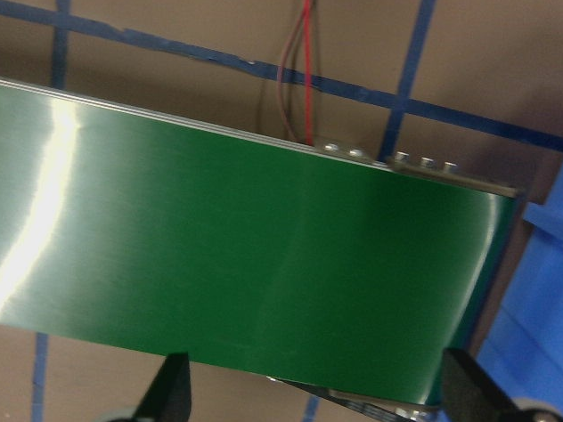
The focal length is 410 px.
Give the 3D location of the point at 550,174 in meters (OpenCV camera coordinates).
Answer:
(0.197, -0.026, 0.302)

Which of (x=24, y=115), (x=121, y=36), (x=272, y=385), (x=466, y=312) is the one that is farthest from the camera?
(x=272, y=385)

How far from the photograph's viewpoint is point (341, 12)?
273mm

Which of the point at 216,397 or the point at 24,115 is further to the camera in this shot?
the point at 216,397

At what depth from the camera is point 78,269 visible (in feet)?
0.827

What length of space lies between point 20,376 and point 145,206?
0.793 feet

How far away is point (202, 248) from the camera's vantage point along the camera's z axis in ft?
0.816

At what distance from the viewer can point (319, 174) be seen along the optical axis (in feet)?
0.772

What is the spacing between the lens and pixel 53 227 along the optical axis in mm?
245

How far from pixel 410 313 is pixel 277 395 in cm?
16.6

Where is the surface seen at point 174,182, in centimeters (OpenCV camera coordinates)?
(-6.2, -1.6, 23.8)

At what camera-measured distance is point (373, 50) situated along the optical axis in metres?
0.280

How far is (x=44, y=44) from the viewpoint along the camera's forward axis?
0.282m

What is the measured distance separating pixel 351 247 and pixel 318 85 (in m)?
0.116

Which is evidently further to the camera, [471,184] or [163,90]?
[163,90]

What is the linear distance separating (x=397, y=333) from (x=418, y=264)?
48 mm

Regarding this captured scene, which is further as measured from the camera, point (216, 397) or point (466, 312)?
point (216, 397)

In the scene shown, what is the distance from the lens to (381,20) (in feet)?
0.900

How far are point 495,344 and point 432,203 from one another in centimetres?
15.8

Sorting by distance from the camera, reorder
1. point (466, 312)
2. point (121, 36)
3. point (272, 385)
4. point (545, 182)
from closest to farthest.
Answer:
1. point (466, 312)
2. point (121, 36)
3. point (545, 182)
4. point (272, 385)

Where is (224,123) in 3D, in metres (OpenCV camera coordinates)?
(-0.040, -0.063, 0.295)

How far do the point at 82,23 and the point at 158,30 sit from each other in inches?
2.01

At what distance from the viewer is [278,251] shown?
249 millimetres
